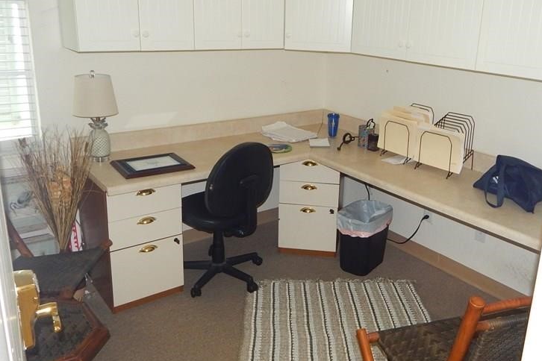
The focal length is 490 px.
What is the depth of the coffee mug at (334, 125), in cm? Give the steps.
Endpoints: (333, 112), (333, 138)
Real span ≈ 18.6 cm
Span in the image = 138 - 112 = 26 px
Distance from the camera = focal length · real span / span in the image = 490 · 18.6 / 26 = 350.5 cm
